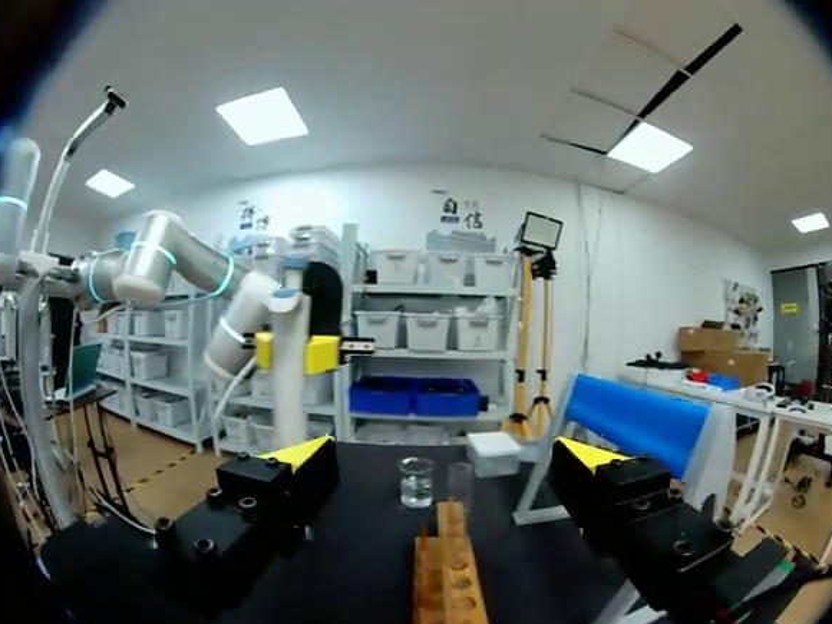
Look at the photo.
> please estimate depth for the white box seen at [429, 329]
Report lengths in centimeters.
Around 186.7 cm.
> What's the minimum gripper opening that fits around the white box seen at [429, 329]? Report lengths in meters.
It's about 0.249 m across.
